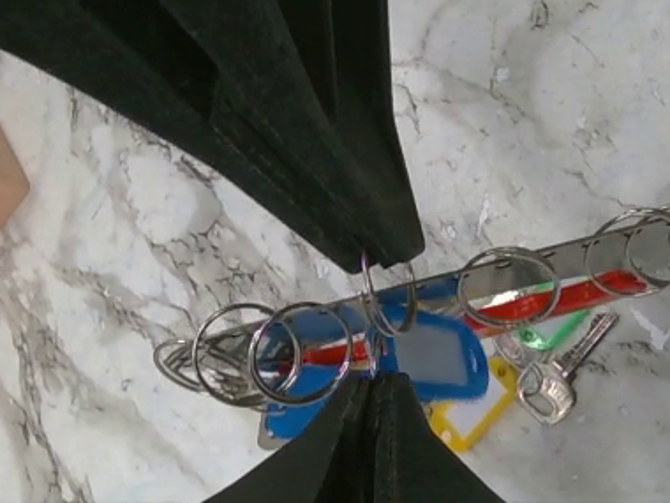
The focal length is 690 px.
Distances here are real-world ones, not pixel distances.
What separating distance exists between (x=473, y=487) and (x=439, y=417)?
8.55 inches

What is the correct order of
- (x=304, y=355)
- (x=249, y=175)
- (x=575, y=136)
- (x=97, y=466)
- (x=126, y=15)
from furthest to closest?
(x=97, y=466) > (x=575, y=136) > (x=304, y=355) > (x=249, y=175) > (x=126, y=15)

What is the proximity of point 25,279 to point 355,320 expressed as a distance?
368mm

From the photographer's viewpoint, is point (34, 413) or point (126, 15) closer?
point (126, 15)

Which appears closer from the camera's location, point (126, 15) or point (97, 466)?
point (126, 15)

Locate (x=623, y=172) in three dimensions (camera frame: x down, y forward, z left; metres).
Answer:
(-0.032, 0.271, -0.116)

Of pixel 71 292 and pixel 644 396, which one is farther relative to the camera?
pixel 71 292

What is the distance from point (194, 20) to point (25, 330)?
0.414m

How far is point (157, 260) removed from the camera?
1.328 ft

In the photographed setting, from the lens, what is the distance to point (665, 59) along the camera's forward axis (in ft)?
0.883

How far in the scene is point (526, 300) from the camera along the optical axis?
17.0 cm

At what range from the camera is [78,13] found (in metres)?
0.095

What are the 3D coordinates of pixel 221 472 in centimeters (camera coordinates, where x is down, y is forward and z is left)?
(11.4, 35.8, 5.9)

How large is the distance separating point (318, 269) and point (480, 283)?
188 millimetres

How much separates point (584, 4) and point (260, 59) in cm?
23.6

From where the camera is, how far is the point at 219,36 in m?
0.098

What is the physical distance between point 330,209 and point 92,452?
1.123 feet

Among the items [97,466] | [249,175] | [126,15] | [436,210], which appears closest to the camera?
[126,15]

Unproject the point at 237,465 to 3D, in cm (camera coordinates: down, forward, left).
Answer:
(10.9, 35.3, 5.0)

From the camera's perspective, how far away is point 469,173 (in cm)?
30.8

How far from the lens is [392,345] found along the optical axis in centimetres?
15.4

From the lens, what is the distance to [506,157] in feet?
0.982

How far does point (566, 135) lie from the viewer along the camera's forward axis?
0.286 m
